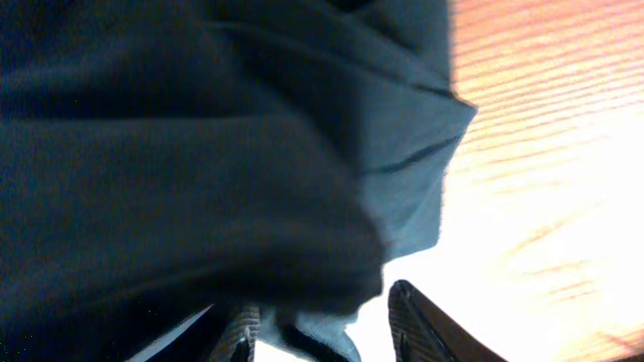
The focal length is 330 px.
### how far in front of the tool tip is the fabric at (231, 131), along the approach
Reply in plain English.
That'd be 0.054 m.

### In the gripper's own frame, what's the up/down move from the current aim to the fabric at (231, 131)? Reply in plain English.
Just 0.033 m up.

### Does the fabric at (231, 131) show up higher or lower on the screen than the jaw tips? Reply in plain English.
In the frame, the fabric at (231, 131) appears higher than the jaw tips.

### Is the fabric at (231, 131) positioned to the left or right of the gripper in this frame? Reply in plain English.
Left, no doubt.

